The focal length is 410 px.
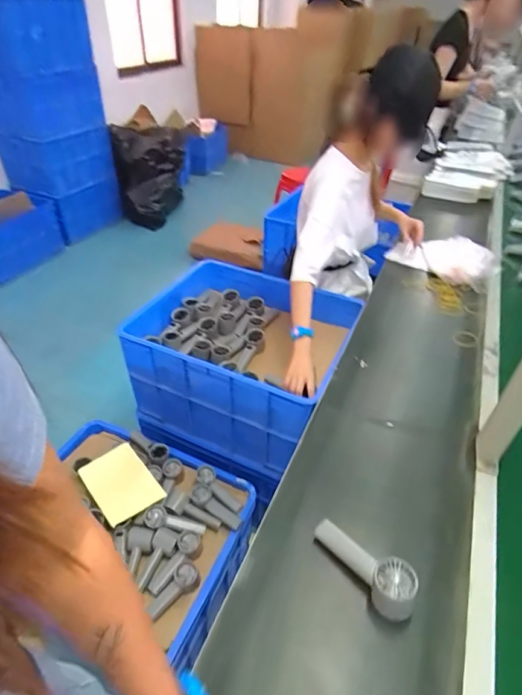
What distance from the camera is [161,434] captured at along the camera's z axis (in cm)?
132.9

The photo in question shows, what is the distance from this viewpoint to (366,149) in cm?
125.2

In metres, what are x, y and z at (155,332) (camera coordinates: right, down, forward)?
(-0.330, -0.047, 1.289)

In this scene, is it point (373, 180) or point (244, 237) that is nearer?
point (373, 180)

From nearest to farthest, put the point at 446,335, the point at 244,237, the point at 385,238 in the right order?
1. the point at 446,335
2. the point at 385,238
3. the point at 244,237

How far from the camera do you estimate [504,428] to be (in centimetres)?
74.7

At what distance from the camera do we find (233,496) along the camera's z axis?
1.14 metres

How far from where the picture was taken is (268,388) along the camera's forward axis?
0.99 m

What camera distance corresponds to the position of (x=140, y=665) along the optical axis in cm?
34.9

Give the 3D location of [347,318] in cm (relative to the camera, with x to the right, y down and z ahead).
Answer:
(27.1, -8.8, 131.0)

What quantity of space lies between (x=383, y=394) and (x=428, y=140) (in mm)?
675

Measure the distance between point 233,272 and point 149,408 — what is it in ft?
1.77

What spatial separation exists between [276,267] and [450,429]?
3.364 ft

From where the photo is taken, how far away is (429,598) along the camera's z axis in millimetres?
591

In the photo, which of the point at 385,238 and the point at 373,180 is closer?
the point at 373,180

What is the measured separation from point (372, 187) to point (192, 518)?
1180mm

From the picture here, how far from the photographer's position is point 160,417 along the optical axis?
4.219 feet

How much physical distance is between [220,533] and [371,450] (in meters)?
0.49

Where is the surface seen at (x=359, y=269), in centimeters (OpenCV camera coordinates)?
(33.5, -26.4, 142.9)

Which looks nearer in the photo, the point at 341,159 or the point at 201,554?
the point at 201,554

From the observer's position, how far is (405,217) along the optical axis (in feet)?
4.86

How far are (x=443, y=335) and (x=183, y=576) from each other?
2.809 ft

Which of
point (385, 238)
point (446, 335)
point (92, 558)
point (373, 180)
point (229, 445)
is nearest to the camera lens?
point (92, 558)
